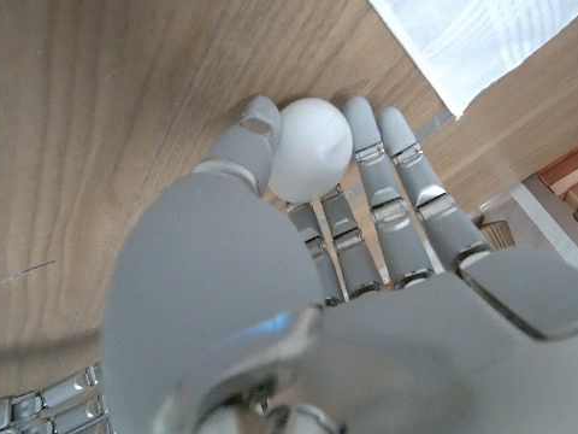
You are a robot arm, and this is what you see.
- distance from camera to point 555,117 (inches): 9
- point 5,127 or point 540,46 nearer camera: point 5,127
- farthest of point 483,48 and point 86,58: point 483,48
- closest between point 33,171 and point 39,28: point 39,28
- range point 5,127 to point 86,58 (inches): 2
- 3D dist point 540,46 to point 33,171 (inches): 11
